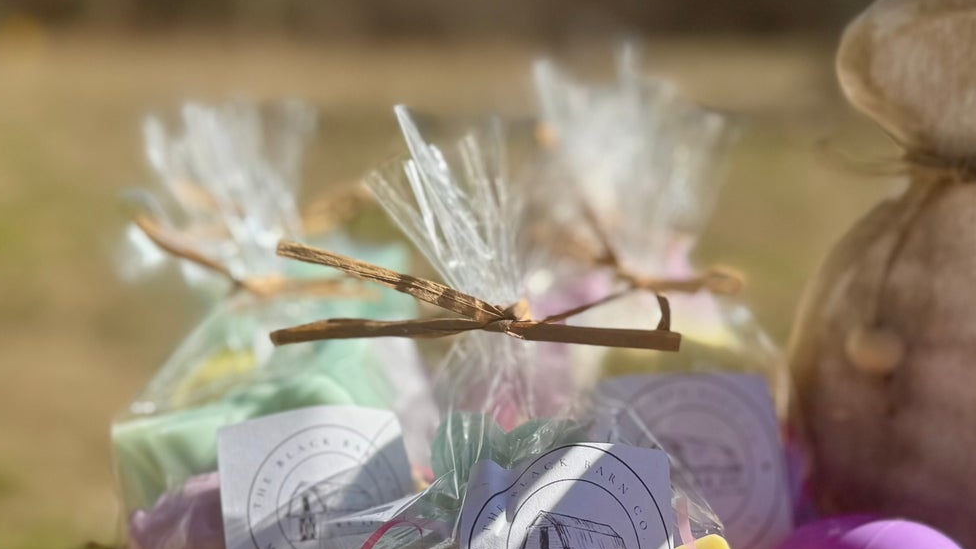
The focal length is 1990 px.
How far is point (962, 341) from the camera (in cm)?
50.6
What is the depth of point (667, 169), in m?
0.60
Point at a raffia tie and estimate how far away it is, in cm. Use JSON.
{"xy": [461, 311], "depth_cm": 46.2}
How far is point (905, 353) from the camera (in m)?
0.51
